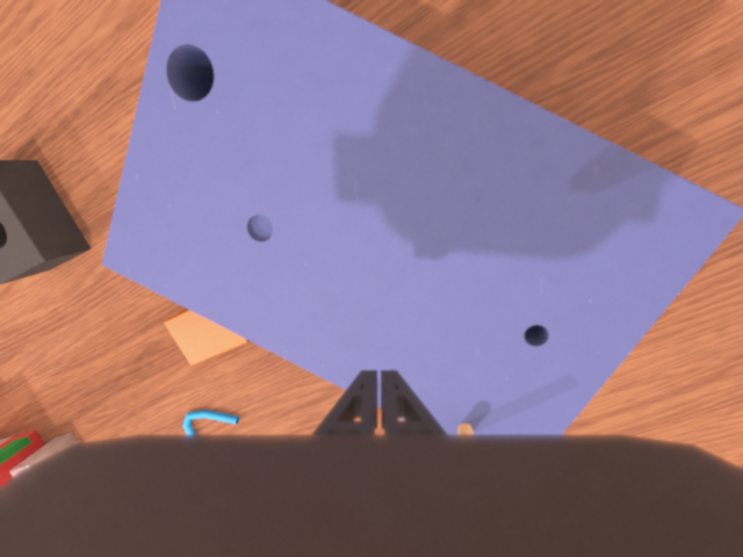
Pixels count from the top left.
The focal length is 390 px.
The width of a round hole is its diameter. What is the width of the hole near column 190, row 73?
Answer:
Approximately 0.8 inches
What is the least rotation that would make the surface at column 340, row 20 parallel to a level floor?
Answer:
Approximately 0 degrees
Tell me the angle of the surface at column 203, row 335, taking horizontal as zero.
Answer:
Approximately 0 degrees
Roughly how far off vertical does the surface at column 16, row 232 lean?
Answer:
Approximately 89 degrees
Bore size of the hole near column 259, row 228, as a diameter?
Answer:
Approximately 0.4 inches
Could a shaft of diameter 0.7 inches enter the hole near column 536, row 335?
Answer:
No
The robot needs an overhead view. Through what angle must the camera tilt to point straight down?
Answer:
Approximately 20 degrees
